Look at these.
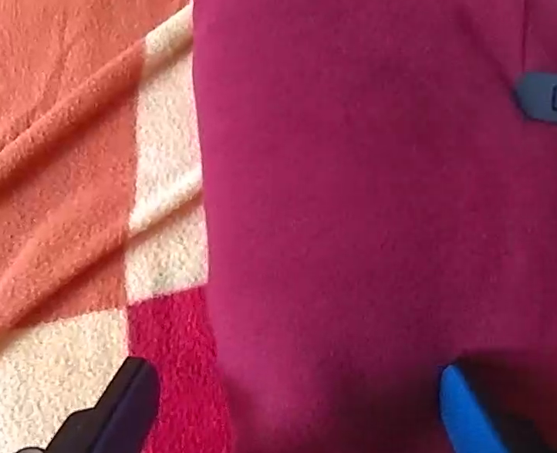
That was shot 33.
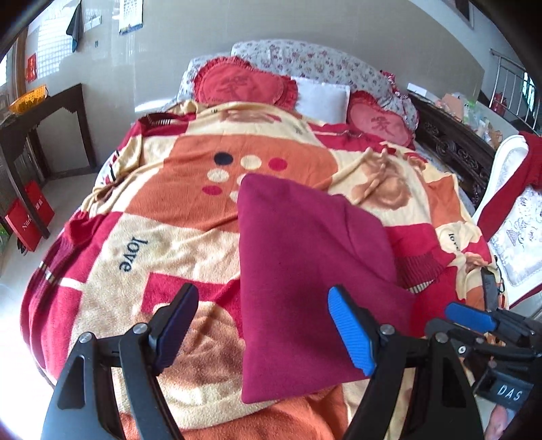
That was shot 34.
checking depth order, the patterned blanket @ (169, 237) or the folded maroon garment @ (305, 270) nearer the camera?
the folded maroon garment

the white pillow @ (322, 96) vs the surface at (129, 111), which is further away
the surface at (129, 111)

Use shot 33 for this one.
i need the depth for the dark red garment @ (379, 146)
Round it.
12 centimetres

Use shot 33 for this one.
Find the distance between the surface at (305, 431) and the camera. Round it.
10 centimetres

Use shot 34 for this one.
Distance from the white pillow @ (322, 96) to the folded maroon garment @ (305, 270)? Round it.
85 centimetres

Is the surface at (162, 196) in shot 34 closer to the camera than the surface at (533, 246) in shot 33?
no

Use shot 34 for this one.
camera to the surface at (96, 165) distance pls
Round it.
132 centimetres

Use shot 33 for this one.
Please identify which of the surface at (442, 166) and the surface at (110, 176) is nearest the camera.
the surface at (442, 166)

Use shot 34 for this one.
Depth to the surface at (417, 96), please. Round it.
93 centimetres

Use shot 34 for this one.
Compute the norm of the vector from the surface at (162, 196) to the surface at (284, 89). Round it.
71 centimetres

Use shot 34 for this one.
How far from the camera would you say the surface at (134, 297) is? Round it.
20 centimetres

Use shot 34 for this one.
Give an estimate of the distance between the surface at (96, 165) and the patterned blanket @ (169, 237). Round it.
179 centimetres

